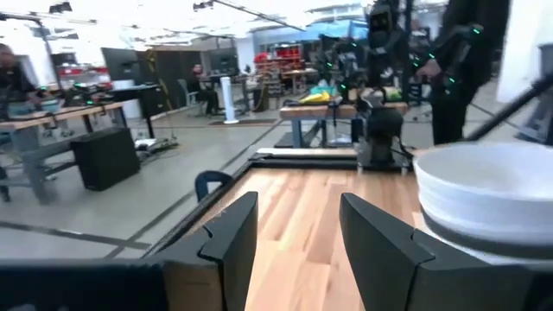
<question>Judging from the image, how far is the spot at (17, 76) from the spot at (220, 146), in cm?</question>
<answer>251.7 centimetres</answer>
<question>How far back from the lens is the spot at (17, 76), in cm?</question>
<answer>317.4 centimetres</answer>
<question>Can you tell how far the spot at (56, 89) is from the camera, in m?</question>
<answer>3.664 metres</answer>
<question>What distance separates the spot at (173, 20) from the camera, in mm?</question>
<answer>5159 millimetres</answer>
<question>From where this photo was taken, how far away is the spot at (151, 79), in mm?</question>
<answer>4291 millimetres</answer>
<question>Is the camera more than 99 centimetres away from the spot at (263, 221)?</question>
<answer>nope</answer>
